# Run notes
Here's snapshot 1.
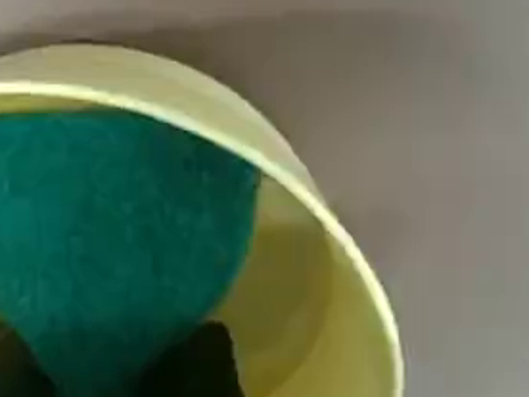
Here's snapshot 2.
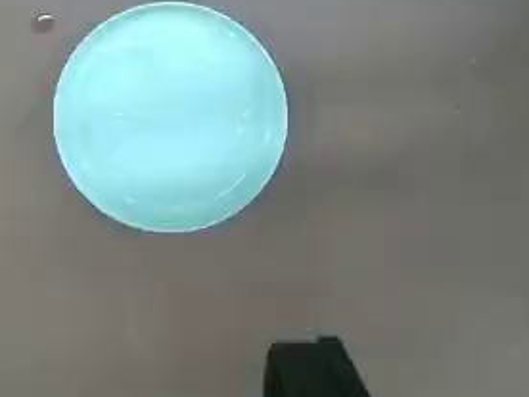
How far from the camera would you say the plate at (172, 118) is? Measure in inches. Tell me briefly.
Roughly 23.2 inches.

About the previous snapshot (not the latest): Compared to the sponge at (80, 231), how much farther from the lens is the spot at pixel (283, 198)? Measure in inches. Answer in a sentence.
It's 1.5 inches deeper.

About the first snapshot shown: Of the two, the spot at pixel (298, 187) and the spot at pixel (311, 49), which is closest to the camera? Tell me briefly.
The spot at pixel (298, 187).

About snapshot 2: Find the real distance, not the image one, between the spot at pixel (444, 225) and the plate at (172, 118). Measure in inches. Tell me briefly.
9.5 inches or so.

